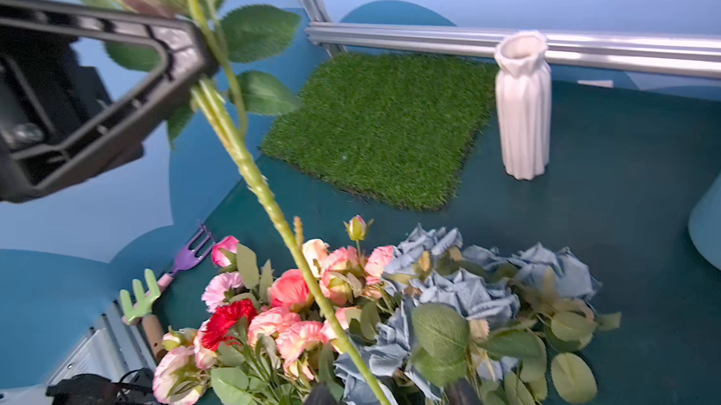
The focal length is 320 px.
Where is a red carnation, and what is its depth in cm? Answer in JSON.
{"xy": [225, 316], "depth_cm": 41.6}
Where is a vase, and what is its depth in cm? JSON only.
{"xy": [523, 78], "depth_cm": 34.0}
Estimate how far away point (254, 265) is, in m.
0.519
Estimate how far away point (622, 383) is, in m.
0.310
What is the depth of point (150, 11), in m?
0.119
